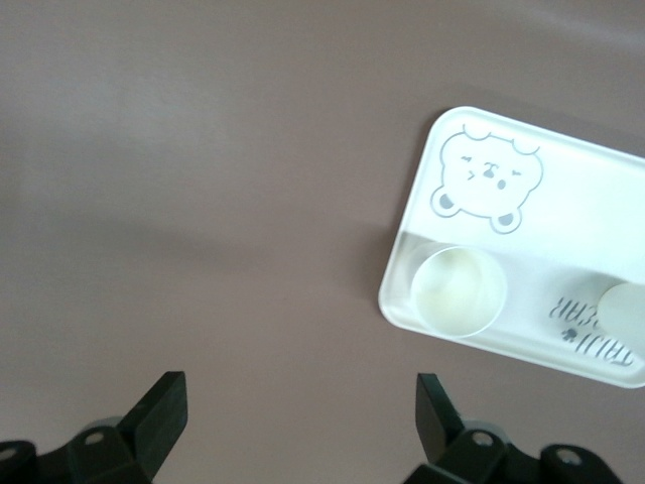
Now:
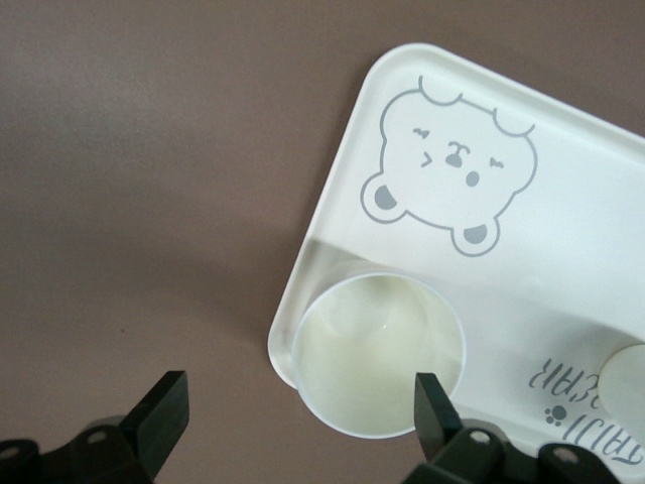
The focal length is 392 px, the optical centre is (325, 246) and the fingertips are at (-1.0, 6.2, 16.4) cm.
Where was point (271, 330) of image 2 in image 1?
[380, 291]
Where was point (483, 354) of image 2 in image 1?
[516, 296]
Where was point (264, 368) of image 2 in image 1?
[376, 316]
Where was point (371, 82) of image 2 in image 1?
[434, 132]
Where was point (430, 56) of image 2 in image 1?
[471, 113]
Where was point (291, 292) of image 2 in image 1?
[392, 266]
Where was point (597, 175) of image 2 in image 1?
[583, 174]
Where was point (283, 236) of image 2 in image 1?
[383, 231]
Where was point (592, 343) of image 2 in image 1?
[590, 284]
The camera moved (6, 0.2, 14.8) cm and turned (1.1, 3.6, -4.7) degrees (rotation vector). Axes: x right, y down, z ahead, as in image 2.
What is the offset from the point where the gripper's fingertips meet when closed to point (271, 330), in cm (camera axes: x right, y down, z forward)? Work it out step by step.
In image 1: (380, 291)
Lens distortion: small
Corrected for the turn = (380, 291) rotated by (-1.1, -3.6, 4.7) degrees = (351, 302)
Shift in x = 351 − 271 = 80 px
Pixels from centre = 351 − 325 = 26 px
Depth = (focal length × move right − pixels from centre × move ahead) / shift = (392 × 6 − 26 × 14.8) / 80 = (2352 − 384.8) / 80 = 1967.2 / 80 = 24.6 cm
Right of the camera = (x − centre x) × depth / focal length = (271 − 325) × 24.6 / 392 = -3.4 cm
Down from the camera = (y − centre y) × depth / focal length = (330 − 246) × 24.6 / 392 = 5.3 cm
Offset = (right, down, depth) − fingertips = (-3.4, 5.3, 24.6) − (-1.0, 6.2, 16.4) = (-2.4, -0.9, 8.2) cm
Is that point where the fingertips would close? no
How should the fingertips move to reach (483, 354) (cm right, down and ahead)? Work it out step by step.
In image 1: (516, 296)
Lens distortion: small
Corrected for the turn = (516, 296) rotated by (-1.1, -3.6, 4.7) degrees = (482, 316)
Shift in y = 316 − 354 = -38 px
Pixels from centre = 316 − 246 = 70 px
Depth = (focal length × move down − pixels from centre × move ahead) / shift = (392 × 0.2 − 70 × 14.8) / (-38) = (78.4 − 1036) / (-38) = -957.6 / (-38) = 25.2 cm
Right of the camera = (x − centre x) × depth / focal length = (483 − 325) × 25.2 / 392 = 10.2 cm
Down from the camera = (y − centre y) × depth / focal length = (354 − 246) × 25.2 / 392 = 6.9 cm
Offset = (right, down, depth) − fingertips = (10.2, 6.9, 25.2) − (-1.0, 6.2, 16.4) = (11.2, 0.7, 8.8) cm
Is that point where the fingertips would close? no
